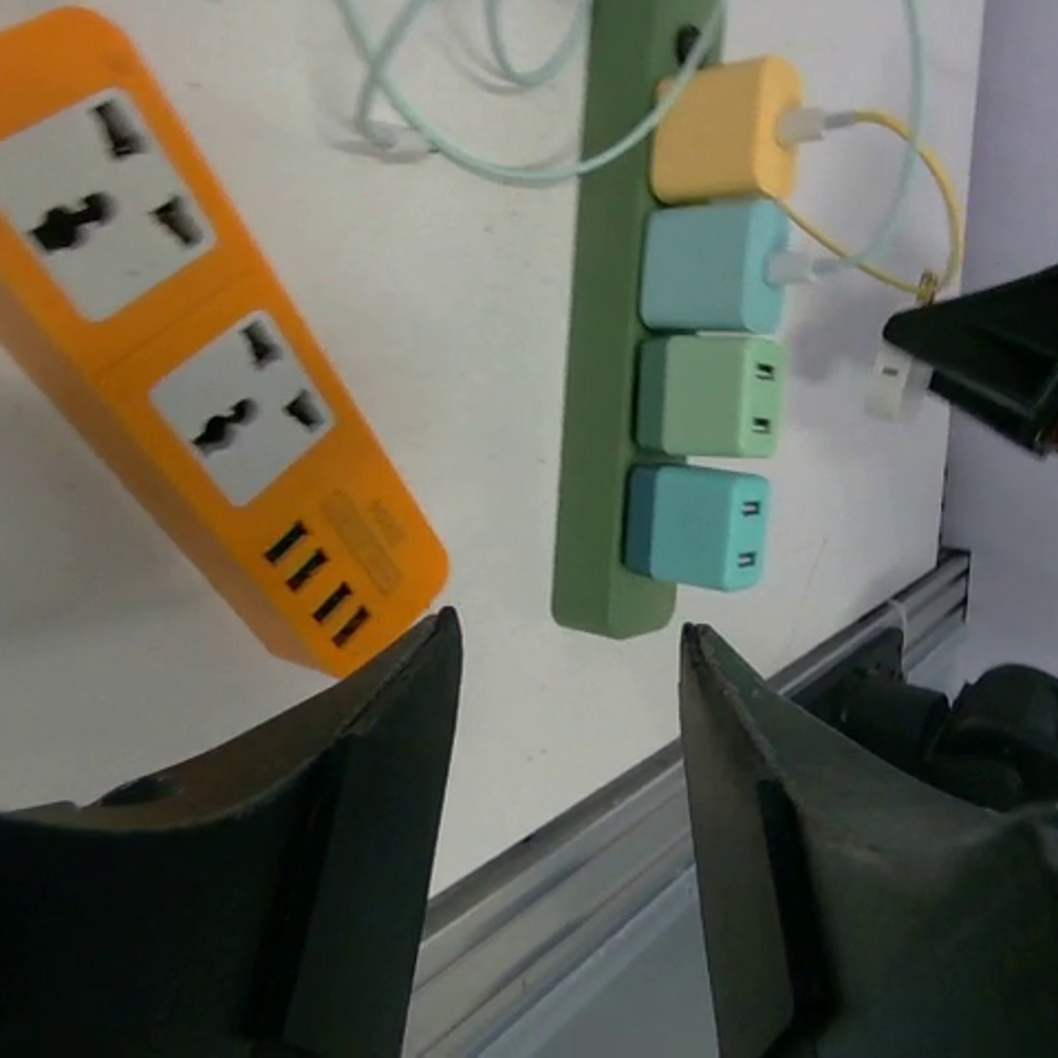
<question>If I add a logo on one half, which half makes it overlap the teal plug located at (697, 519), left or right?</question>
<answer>Right</answer>
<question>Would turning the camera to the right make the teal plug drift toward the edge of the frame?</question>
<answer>No</answer>
